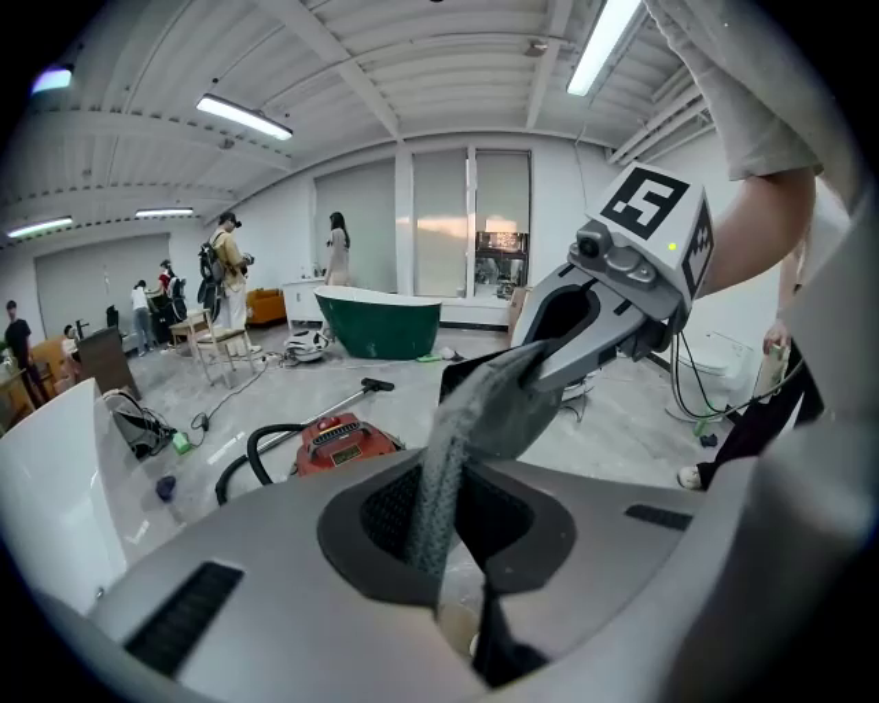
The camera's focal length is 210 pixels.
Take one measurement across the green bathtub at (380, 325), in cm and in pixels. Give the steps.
Physical span ≈ 106.1 cm
Opposite edges: (325, 317), (436, 334)
Apparent span = √((436 − 325)² + (334 − 317)²) = 112 px
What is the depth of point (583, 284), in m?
0.140
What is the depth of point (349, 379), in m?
1.566
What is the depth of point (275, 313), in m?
3.221
